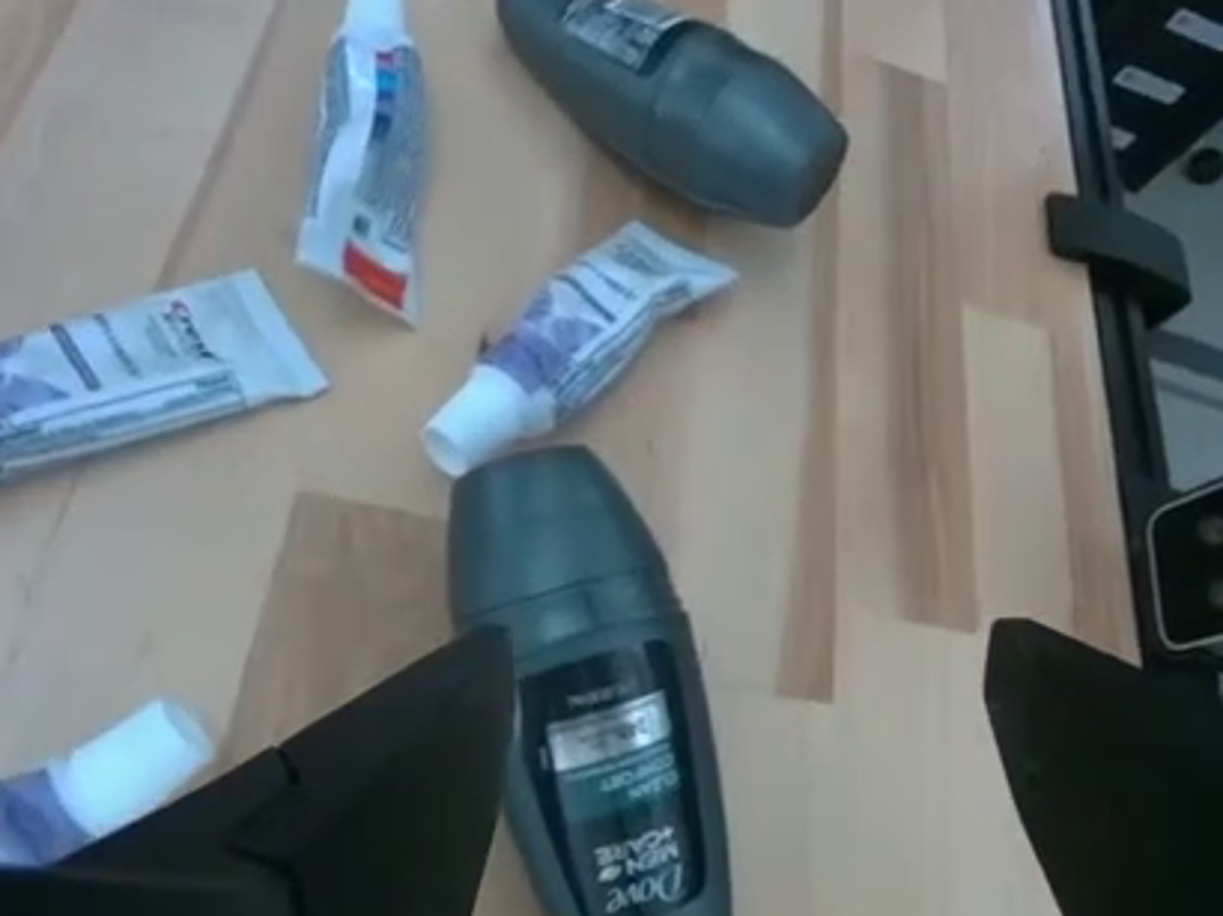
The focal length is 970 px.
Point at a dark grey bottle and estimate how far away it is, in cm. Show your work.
Location: (678, 96)
Edges: (620, 157), (702, 22)
Apparent span = sqrt((702 - 620)^2 + (157 - 22)^2) = 158 px
Actual span: about 4.2 cm
Distance from the camera = focal length * actual span / apparent span = 970 * 4.2 / 158 = 25.8 cm
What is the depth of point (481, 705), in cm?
9.0
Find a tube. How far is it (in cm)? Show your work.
Location: (126, 374)
Edges: (12, 340), (47, 466)
Apparent span = sqrt((47 - 12)^2 + (466 - 340)^2) = 131 px
Actual span: about 2.7 cm
Distance from the camera = focal length * actual span / apparent span = 970 * 2.7 / 131 = 20.0 cm
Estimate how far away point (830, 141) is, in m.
0.263
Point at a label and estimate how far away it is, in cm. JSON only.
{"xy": [618, 22], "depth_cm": 27.0}
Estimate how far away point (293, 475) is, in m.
0.219
